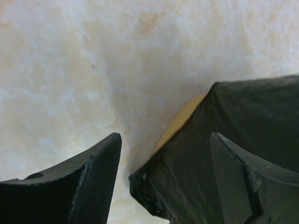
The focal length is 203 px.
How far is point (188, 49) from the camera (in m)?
0.378
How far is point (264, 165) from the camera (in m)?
0.089
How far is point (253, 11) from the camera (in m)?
0.459
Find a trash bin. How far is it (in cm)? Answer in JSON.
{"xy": [182, 120], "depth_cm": 36.3}
